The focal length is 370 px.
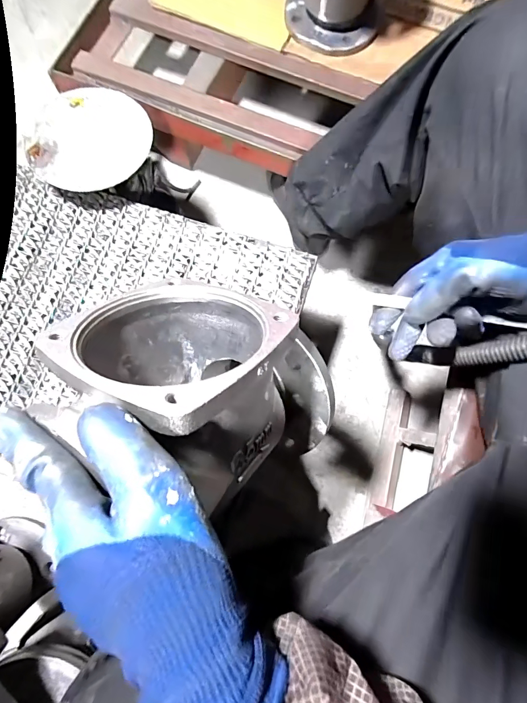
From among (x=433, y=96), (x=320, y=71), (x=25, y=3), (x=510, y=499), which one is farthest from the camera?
(x=25, y=3)

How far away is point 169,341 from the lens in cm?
35.0

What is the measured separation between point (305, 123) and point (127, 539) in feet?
2.988

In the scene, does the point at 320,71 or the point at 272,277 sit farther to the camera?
the point at 320,71

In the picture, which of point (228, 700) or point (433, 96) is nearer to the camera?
point (228, 700)

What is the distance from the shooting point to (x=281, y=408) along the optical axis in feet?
1.077

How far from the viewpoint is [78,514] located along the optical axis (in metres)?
0.172

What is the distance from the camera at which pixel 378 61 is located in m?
0.698

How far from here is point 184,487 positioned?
178 millimetres

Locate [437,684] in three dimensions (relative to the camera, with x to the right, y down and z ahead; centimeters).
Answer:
(10.0, 19.1, 21.2)

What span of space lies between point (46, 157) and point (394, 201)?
1.492ft

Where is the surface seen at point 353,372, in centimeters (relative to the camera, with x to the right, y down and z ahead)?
(16.5, 3.9, 67.4)

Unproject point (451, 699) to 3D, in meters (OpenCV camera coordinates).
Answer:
(0.108, 0.199, 0.211)

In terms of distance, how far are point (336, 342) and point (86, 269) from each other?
0.431m

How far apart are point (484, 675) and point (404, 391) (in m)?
0.445

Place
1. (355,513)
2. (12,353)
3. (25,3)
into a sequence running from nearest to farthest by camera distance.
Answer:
(12,353), (355,513), (25,3)

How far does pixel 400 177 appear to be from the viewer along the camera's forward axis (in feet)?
1.323

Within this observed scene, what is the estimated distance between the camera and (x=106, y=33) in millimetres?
727

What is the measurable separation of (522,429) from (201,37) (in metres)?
0.841

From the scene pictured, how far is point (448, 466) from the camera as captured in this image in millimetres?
398

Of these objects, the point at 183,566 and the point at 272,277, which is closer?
the point at 183,566

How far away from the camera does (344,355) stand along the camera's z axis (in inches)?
26.95

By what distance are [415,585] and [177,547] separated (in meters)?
0.177
